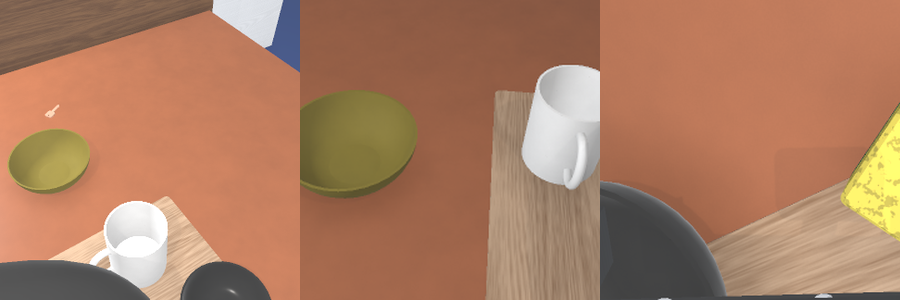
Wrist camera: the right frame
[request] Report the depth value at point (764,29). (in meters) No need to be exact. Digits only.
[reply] 0.20
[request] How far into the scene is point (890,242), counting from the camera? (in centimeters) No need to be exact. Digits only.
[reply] 21
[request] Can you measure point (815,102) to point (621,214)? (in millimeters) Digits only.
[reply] 122
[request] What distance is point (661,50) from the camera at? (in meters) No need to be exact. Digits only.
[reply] 0.22
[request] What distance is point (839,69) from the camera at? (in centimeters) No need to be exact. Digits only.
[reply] 19
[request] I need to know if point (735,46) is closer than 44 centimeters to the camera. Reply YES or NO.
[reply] YES
